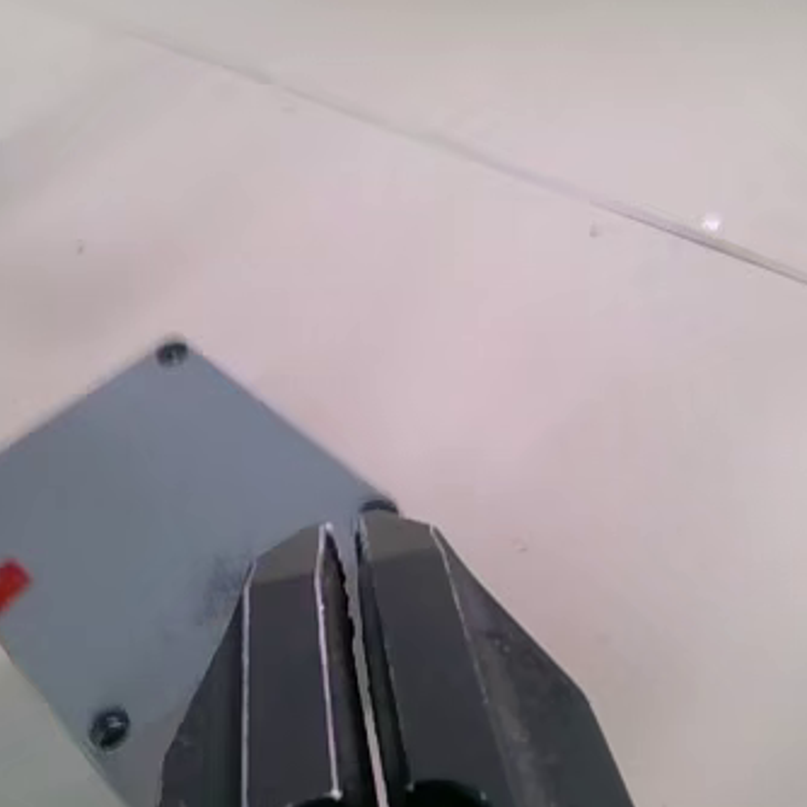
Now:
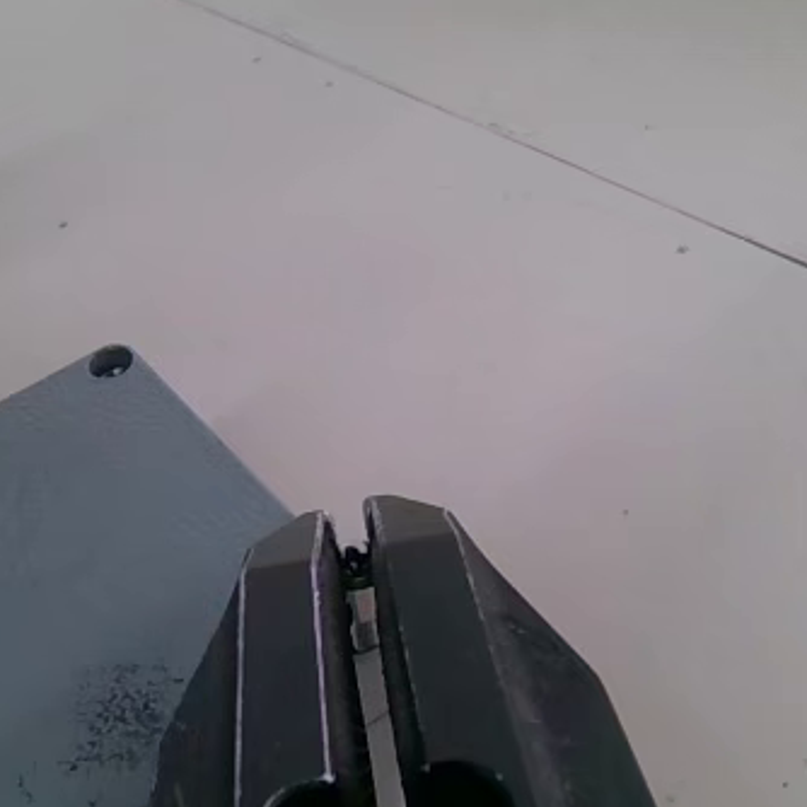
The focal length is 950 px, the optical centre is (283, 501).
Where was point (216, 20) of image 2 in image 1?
[205, 49]
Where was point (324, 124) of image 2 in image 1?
[307, 140]
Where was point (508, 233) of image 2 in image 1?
[462, 225]
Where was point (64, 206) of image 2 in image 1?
[104, 221]
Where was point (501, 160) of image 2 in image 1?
[453, 164]
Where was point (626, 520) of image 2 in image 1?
[559, 439]
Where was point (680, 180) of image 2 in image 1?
[595, 173]
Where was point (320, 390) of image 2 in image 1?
[326, 357]
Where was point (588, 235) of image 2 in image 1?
[524, 224]
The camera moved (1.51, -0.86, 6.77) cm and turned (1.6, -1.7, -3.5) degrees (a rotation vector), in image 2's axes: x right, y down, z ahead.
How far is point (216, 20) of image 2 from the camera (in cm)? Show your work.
Same point in image 1: (205, 49)
Lens distortion: small
Without the rotation = (205, 49) rotated by (-1.6, 1.7, 3.5) degrees = (261, 79)
Shift in y = 79 − 20 = 59 px
Pixels from centre = 79 − 501 = -422 px
Depth = (focal length × move down − pixels from centre × move ahead) ÷ shift = (950 × (-0.86) − (-422) × 6.77) ÷ 59 = (-817 − (-2856.94)) ÷ 59 = 2039.94 ÷ 59 = 34.6 cm
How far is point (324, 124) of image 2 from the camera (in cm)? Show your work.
Same point in image 1: (307, 140)
Lens distortion: small
Without the rotation = (307, 140) rotated by (-1.6, 1.7, 3.5) degrees = (356, 172)
Shift in y = 172 − 124 = 48 px
Pixels from centre = 172 − 501 = -329 px
Depth = (focal length × move down − pixels from centre × move ahead) ÷ shift = (950 × (-0.86) − (-329) × 6.77) ÷ 48 = (-817 − (-2227.33)) ÷ 48 = 1410.33 ÷ 48 = 29.4 cm
